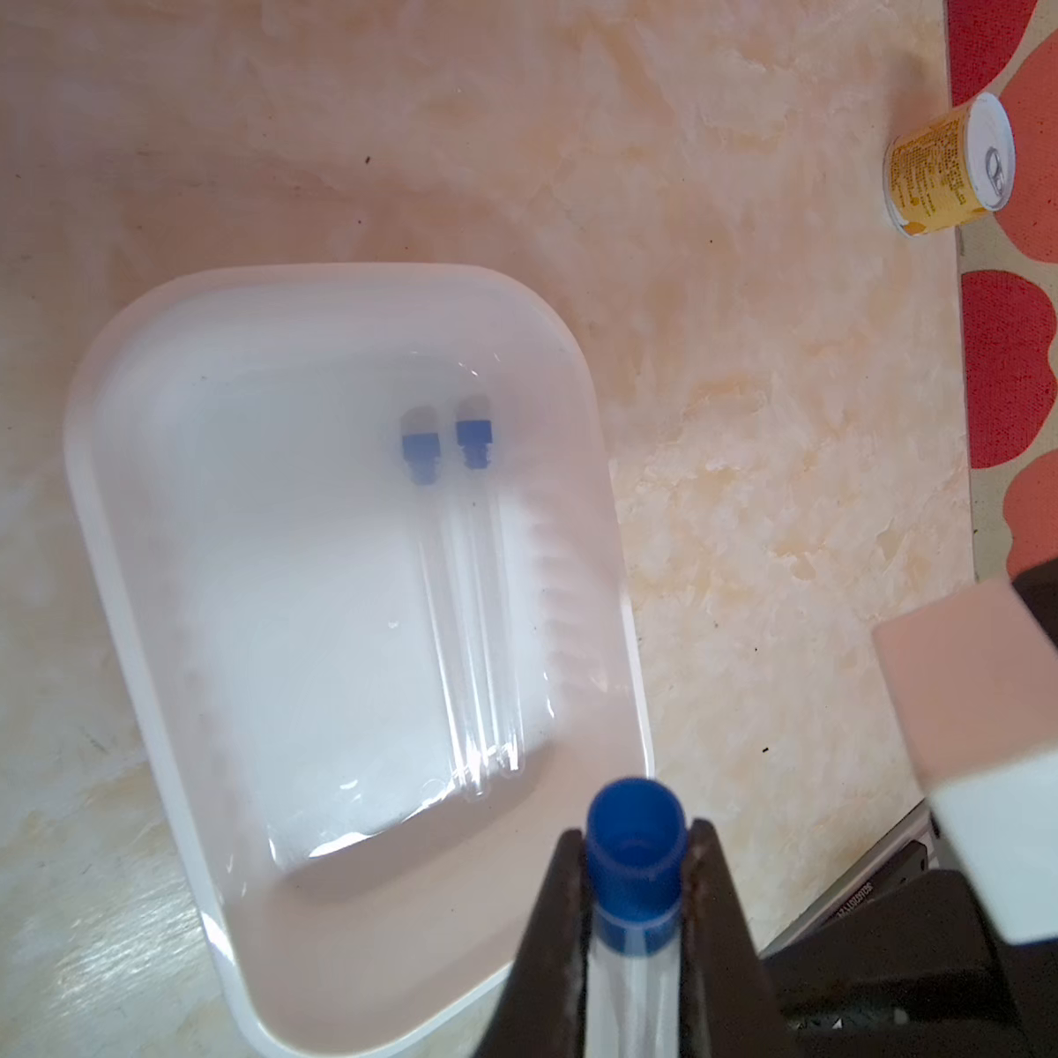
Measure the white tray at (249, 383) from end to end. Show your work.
Physical size ≈ 25.2 cm
Edge pixels: (282, 266), (487, 987)
Size in the image = sqrt((487 - 282)^2 + (987 - 266)^2) = 750 px
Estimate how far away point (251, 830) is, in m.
0.231
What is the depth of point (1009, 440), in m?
0.604
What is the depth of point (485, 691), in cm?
28.4
